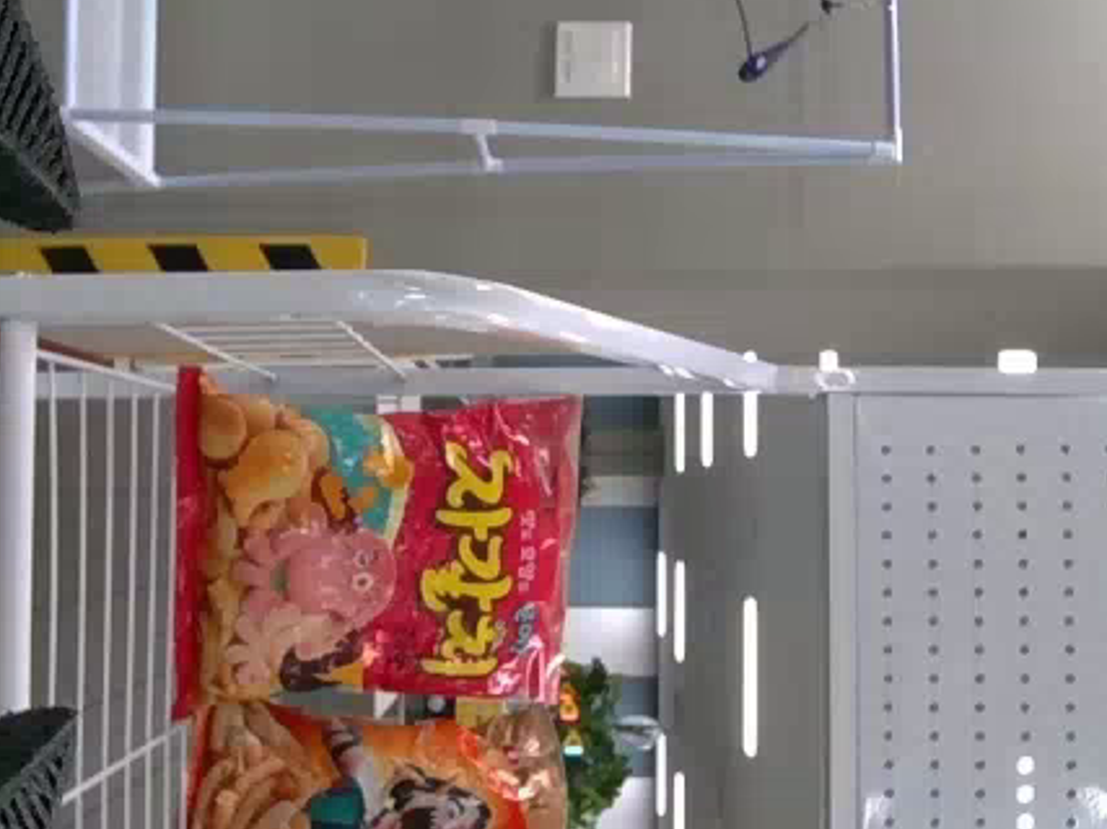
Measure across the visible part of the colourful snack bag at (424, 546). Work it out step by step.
Actual size ≈ 20.6 cm
Endpoints: (181, 543), (567, 548)
Apparent size = √((567 - 181)² + (548 - 543)²) = 386 px
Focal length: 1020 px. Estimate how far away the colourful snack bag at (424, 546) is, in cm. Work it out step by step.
Distance = focal length · actual size / apparent size = 1020 · 20.6 / 386 = 54.4 cm
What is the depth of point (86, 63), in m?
1.386
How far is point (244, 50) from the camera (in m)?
1.671
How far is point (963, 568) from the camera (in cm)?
56.8
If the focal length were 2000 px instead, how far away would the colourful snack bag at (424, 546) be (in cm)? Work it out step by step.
Distance = focal length · actual size / apparent size = 2000 · 20.6 / 386 = 106.7 cm
